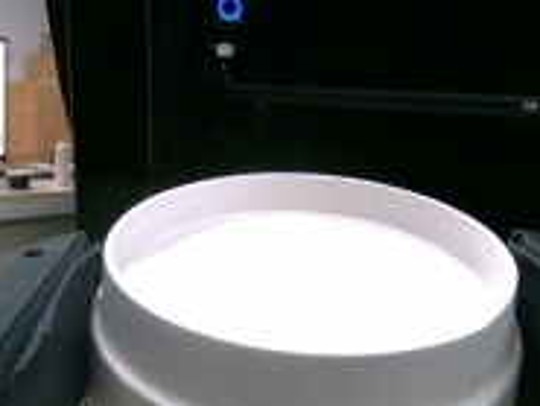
Prompt: How far does point (188, 132) lie from the point of view of this shot, in m? A rough figure will do. Leave out the unit.
Response: 1.6

Prompt: distance from camera to point (234, 74), in m? A rough figure will do. Leave out the unit.
Response: 1.5

Prompt: Is the camera closer to point (112, 21) than to point (401, 33)? Yes or no?
Response: No

Prompt: Compared with point (118, 45), is point (65, 176) farther from the camera? Yes or no?
Response: Yes

Prompt: In this picture, how far from the camera is point (407, 153), in m? A rough figure will do. Leave out the unit.
Response: 1.2

Prompt: How far are point (407, 153) and point (188, 132) from each other, in m? A rough figure will do. Leave out the unit.
Response: 0.6

Prompt: Say how far point (118, 45) is from point (234, 74). Measure in m. A rough figure will do. Leave out the unit.
Response: 0.3

